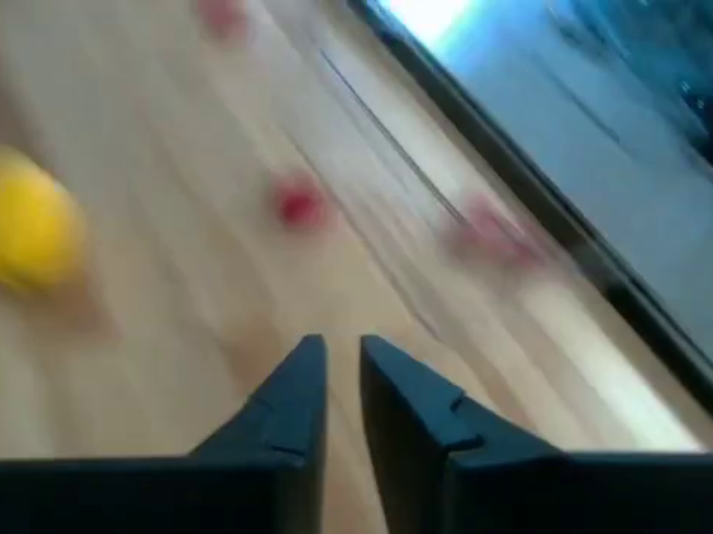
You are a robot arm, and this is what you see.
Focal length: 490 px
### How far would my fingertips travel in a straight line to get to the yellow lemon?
The gap is 192 millimetres.

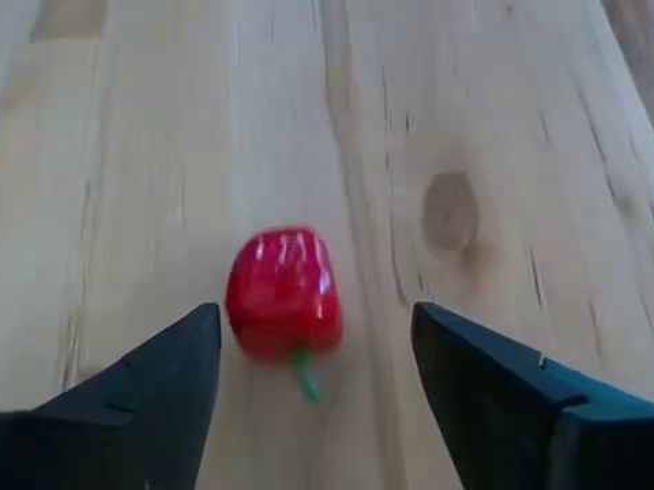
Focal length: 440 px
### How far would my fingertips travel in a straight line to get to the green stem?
The gap is 13 millimetres.

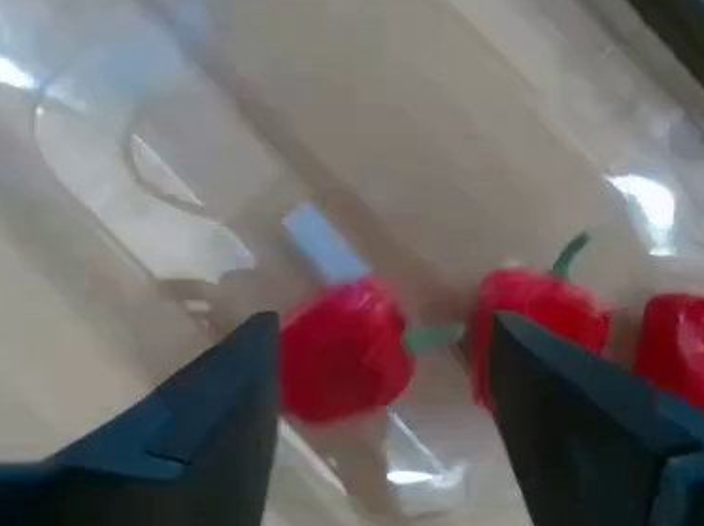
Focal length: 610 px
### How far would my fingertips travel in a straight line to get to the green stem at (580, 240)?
The gap is 72 millimetres.

